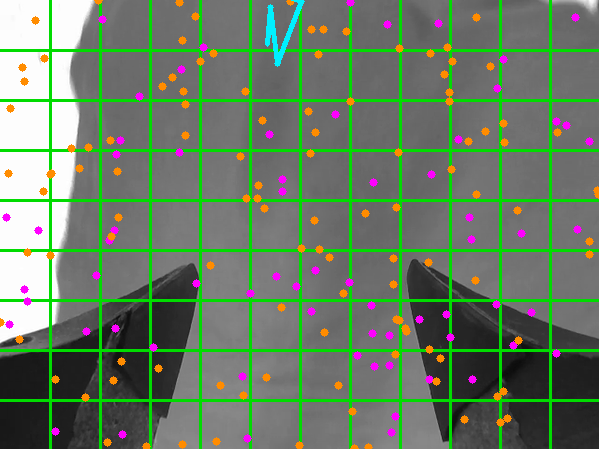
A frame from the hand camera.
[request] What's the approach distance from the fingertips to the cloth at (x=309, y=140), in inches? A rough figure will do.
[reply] About 6 in along the axis.
